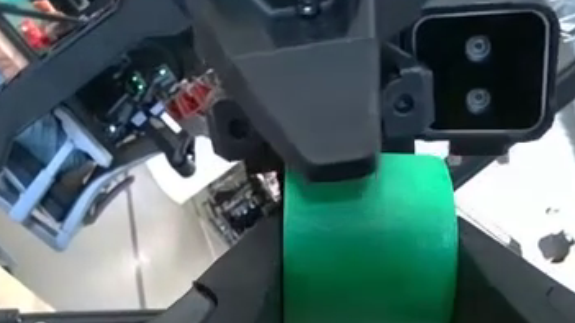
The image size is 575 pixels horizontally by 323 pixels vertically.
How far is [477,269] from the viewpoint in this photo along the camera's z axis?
0.081 m

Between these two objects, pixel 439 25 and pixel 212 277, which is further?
pixel 439 25

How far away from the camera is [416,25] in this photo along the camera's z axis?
170 mm

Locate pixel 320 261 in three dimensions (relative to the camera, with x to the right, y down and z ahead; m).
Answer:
(0.006, 0.017, 0.091)

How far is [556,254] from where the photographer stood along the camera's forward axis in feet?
11.388

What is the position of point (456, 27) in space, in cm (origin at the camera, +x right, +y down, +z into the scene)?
(5.5, -4.4, 16.9)

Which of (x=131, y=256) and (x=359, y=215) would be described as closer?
(x=359, y=215)

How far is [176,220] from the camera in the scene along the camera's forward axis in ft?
14.718

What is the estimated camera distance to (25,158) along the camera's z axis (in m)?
1.718

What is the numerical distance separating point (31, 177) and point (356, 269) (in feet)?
5.987

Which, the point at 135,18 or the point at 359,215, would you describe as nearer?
the point at 359,215

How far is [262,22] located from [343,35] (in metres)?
0.022

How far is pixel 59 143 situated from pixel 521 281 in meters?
1.802

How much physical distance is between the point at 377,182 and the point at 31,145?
5.940ft

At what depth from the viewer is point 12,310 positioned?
56.6 cm

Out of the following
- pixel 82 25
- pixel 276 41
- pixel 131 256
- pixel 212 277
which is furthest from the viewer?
pixel 131 256

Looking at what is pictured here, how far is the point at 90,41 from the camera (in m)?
0.489

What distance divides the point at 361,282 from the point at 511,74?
0.114 meters

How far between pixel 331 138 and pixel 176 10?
0.455 meters

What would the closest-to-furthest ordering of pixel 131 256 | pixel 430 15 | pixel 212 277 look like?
pixel 212 277, pixel 430 15, pixel 131 256

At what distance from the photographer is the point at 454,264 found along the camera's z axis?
0.089 metres

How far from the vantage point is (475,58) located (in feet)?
0.566

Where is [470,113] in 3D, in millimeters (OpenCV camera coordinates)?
(64, -17, 181)
